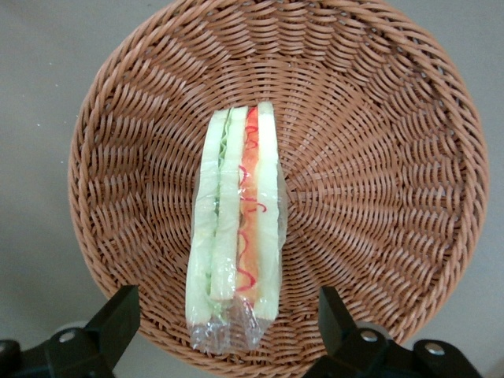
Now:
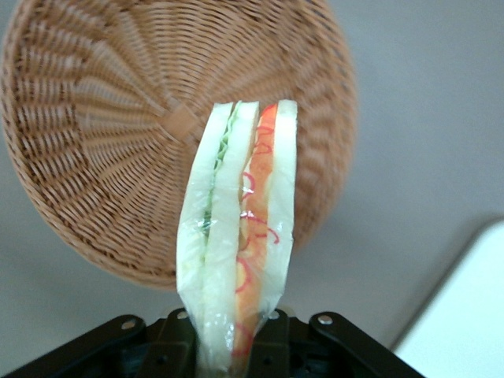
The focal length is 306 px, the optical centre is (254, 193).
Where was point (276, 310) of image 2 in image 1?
on the gripper
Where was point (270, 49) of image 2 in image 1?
[384, 137]
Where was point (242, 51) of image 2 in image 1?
[355, 133]
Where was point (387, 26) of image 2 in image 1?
out of view
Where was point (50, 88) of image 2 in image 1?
[129, 128]
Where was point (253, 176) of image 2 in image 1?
moved
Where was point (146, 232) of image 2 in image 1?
hidden
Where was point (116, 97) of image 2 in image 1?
[199, 148]
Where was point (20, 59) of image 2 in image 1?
[111, 96]
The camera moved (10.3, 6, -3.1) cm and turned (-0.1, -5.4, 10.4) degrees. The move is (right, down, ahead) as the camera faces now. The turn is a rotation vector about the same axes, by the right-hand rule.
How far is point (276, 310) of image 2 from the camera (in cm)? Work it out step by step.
Same point in image 1: it moves with the camera, so can't triangulate
Estimated depth ≈ 11.9 cm
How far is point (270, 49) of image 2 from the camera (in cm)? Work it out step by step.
Same point in image 1: (384, 137)
Lens distortion: small
With the camera's turn undone = (384, 137) rotated by (0.1, 5.4, -10.4) degrees = (406, 108)
Shift in x = 406 - 270 = 136 px
Pixels from centre = 406 - 254 = 152 px
Depth = (focal length * move right - pixels from centre * move ahead) / shift = (306 * 10.3 - 152 * (-3.1)) / 136 = (3151.8 - (-471.2)) / 136 = 3623 / 136 = 26.6 cm
